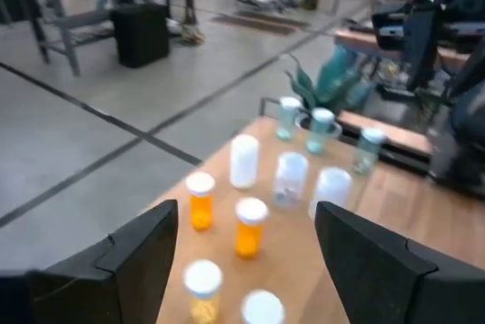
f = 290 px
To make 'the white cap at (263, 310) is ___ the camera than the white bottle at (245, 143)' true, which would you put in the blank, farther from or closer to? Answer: closer to
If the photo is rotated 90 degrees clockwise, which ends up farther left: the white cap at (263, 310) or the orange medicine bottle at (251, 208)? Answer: the white cap
